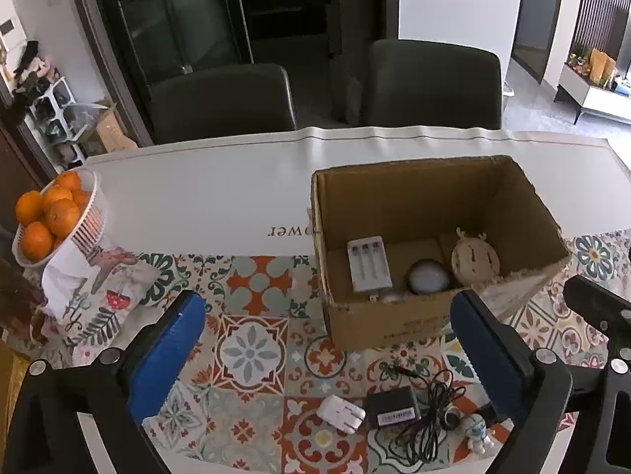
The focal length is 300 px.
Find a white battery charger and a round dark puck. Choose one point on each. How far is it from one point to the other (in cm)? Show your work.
White battery charger: pixel (368, 264), depth ≈ 37.7 cm
Round dark puck: pixel (428, 276), depth ≈ 34.9 cm
Offset in the image plane ≈ 7.3 cm
Depth offset = 37.7 - 34.9 = 2.8 cm
Straight-line distance = √(offset in the image plane² + depth offset²) = √(7.3² + 2.8²) = 7.8 cm
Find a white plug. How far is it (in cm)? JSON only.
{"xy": [341, 412], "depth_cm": 24.9}
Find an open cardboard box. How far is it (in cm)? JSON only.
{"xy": [390, 324], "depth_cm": 25.2}
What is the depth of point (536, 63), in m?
2.484
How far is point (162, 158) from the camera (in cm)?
60.4
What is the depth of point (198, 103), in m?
0.641
